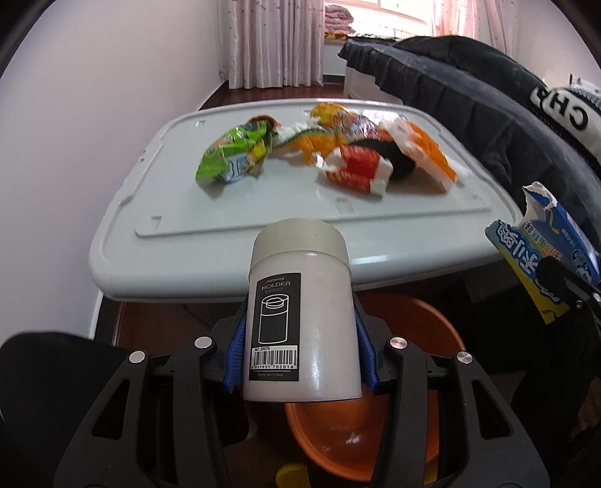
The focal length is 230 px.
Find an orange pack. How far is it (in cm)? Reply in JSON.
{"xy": [425, 150], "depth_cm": 22.4}
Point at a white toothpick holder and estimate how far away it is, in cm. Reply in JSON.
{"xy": [301, 319], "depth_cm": 7.6}
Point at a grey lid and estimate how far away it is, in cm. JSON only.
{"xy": [150, 195], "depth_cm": 26.7}
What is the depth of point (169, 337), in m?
0.499
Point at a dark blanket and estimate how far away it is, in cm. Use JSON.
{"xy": [470, 94], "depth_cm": 32.2}
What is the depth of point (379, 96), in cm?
83.4
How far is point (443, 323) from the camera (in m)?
0.250
